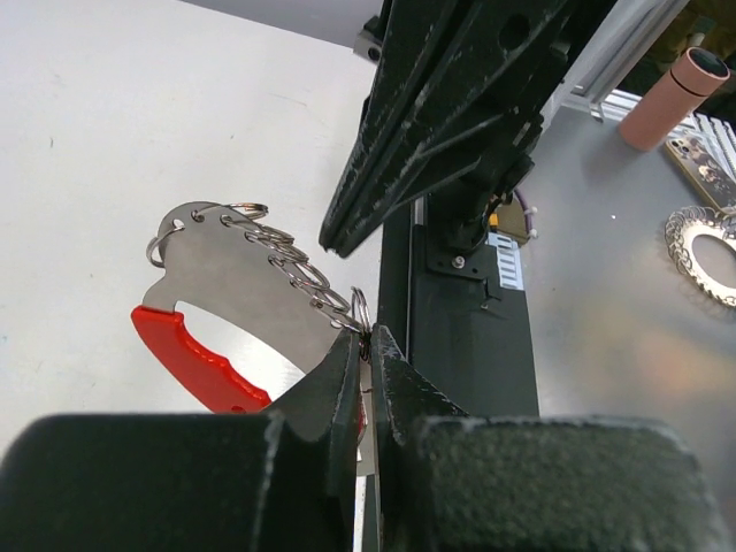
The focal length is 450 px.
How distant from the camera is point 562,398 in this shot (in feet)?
1.467

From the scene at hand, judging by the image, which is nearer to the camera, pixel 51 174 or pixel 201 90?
pixel 51 174

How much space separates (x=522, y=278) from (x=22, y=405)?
473 mm

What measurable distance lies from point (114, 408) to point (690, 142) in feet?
2.821

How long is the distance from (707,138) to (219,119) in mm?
787

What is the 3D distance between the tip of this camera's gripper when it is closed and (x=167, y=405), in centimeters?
27.2

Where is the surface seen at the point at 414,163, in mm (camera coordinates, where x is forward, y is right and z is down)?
(139, 14, -37)

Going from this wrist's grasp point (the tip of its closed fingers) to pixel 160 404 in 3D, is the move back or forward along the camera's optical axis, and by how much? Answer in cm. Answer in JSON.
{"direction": "forward", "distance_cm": 20.5}

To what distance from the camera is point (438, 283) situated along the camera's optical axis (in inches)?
18.55

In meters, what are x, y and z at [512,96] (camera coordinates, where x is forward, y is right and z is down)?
(0.153, 0.049, -0.064)

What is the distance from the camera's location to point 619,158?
66.4 cm

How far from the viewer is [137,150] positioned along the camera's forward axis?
0.458 metres

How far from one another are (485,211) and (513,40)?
39.2cm

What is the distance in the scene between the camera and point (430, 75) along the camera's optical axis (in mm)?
132

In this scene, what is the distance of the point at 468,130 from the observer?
149 millimetres

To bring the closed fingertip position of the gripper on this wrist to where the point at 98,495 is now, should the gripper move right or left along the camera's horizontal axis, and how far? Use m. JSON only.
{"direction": "left", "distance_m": 0.017}

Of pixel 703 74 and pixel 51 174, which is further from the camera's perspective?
pixel 703 74

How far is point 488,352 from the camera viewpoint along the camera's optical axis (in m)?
0.449

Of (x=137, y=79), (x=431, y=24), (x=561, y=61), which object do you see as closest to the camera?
(x=431, y=24)

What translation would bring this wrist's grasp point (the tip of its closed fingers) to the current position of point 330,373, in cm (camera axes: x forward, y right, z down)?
(-4.9, -0.7, 0.3)

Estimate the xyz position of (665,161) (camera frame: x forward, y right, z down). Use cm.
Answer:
(69.0, 45.6, -18.8)

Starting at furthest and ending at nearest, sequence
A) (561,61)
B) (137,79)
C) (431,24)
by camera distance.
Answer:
(137,79)
(561,61)
(431,24)

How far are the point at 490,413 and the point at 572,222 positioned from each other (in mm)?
289

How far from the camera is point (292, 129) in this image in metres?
0.526

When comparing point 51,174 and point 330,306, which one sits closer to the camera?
point 330,306

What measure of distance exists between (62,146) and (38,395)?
24.6cm

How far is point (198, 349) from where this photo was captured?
17.6 centimetres
